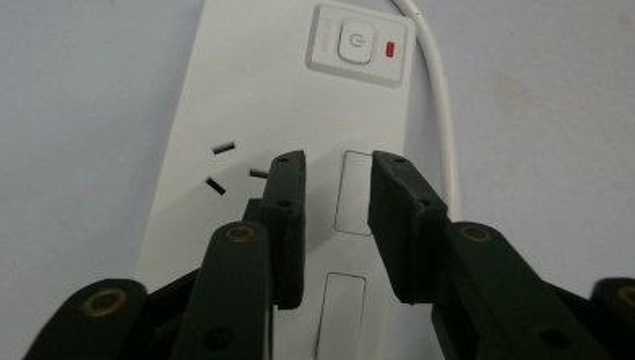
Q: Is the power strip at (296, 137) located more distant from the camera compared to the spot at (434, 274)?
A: yes
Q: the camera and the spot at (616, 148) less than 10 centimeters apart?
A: no
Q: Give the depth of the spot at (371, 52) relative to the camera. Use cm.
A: 13.9 centimeters
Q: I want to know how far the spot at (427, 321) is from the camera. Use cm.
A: 14.9 centimeters
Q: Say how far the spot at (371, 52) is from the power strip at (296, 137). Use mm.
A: 46 millimeters
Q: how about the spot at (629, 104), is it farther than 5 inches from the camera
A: yes
